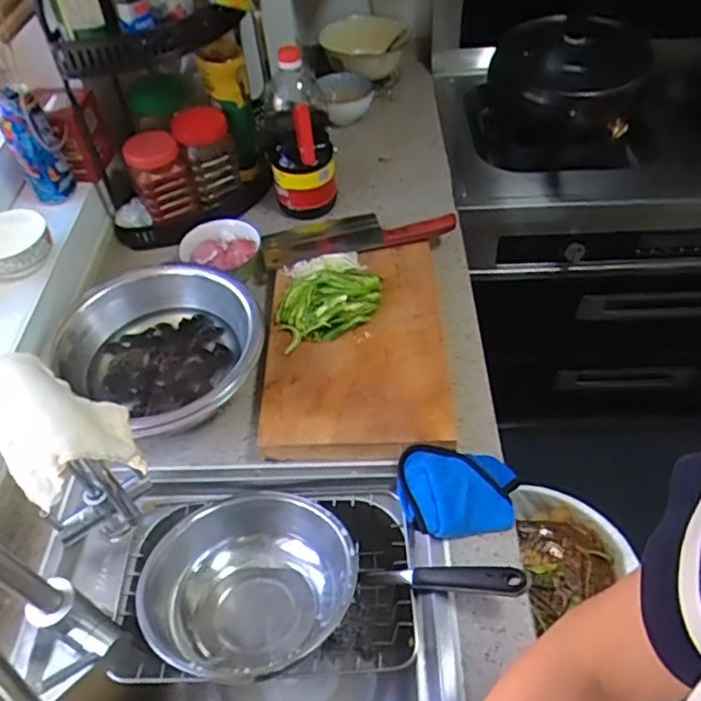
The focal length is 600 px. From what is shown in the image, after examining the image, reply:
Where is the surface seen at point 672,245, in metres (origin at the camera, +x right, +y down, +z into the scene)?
(0.615, -0.201, 1.151)

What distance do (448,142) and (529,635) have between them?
34.61 inches

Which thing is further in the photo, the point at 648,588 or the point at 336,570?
the point at 336,570

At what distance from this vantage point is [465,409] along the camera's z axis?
2.595 ft

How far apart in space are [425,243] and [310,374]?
0.983ft

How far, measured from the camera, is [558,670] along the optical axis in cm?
36.4

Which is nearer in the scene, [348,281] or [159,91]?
[348,281]

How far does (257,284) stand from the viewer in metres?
0.96

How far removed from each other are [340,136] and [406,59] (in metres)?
0.26

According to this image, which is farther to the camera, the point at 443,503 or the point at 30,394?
the point at 443,503

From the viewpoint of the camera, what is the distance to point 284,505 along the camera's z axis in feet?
2.36

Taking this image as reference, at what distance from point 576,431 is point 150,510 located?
1.21 m

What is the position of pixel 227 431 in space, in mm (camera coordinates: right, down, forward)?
(-163, 107, 799)

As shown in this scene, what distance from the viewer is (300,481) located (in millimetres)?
741

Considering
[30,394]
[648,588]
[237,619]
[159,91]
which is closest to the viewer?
[648,588]

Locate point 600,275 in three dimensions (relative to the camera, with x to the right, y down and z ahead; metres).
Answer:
(0.498, -0.150, 1.200)

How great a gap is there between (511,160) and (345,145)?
0.31 meters

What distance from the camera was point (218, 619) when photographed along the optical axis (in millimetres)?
672

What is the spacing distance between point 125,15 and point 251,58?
0.28 metres

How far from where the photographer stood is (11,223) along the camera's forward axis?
0.81 metres

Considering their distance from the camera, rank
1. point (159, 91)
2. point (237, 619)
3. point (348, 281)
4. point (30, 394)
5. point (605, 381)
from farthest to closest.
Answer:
1. point (605, 381)
2. point (159, 91)
3. point (348, 281)
4. point (237, 619)
5. point (30, 394)

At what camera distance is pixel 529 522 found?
30.00 inches

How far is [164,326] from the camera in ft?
2.91
